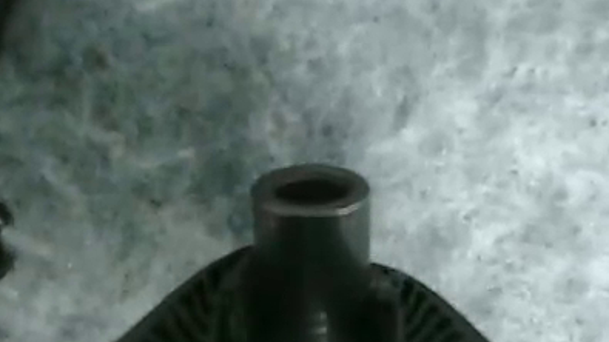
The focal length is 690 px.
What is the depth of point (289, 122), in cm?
14.1
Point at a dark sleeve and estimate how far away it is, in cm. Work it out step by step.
Location: (310, 230)
Opposite edges: (247, 296), (370, 272)
Span in the image = sqrt((370 - 247)**2 + (296 - 272)**2) = 125 px
True span ~ 2.0 cm
Depth = focal length * true span / span in the image = 690 * 2.0 / 125 = 11.0 cm
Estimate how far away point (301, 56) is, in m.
0.139
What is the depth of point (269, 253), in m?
0.109
